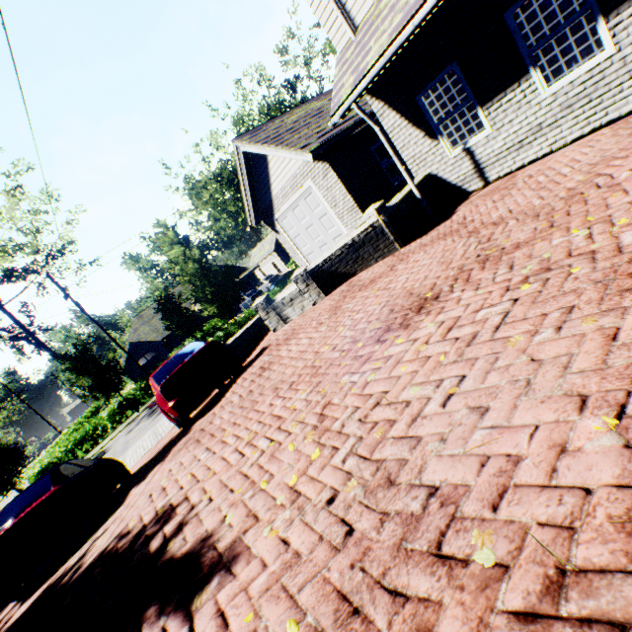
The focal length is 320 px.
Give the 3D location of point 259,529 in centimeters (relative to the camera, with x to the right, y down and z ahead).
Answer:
(-46, 172, 254)

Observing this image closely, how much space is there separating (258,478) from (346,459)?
114 cm

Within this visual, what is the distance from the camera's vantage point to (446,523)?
1662 mm

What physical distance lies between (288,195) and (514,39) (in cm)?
805

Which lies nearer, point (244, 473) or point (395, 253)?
point (244, 473)

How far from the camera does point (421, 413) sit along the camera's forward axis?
2.44 metres

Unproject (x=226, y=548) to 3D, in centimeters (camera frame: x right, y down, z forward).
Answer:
(-74, 192, 261)

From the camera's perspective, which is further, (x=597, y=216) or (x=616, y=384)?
(x=597, y=216)

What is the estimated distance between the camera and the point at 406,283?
5047 millimetres

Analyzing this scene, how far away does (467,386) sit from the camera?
2387mm

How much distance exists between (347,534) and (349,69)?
8622 mm

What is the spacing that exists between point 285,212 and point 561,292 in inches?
463

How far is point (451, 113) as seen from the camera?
6.97 m

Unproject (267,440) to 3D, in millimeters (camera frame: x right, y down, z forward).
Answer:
(-570, 1455, 3682)

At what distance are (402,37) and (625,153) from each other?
3.95 meters

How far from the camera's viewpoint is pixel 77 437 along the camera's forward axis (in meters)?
24.8

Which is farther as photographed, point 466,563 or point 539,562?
point 466,563

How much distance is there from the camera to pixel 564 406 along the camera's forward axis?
181 centimetres

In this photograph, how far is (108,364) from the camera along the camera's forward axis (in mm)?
24875

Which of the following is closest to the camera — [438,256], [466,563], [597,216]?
[466,563]

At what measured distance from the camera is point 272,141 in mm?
10570

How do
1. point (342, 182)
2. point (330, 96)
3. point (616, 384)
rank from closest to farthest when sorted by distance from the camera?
point (616, 384) < point (342, 182) < point (330, 96)

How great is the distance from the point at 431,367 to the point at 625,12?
21.2ft
